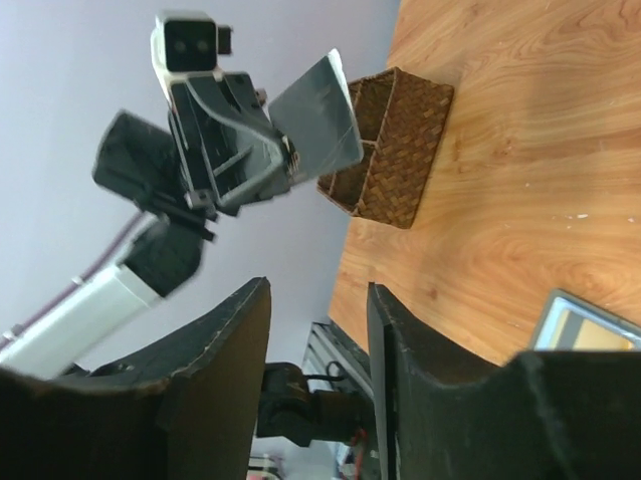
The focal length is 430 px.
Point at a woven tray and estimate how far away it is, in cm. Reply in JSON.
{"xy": [402, 103], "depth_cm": 51.8}
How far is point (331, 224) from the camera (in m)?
0.846
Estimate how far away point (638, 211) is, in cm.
27.0
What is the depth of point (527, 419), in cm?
3.2
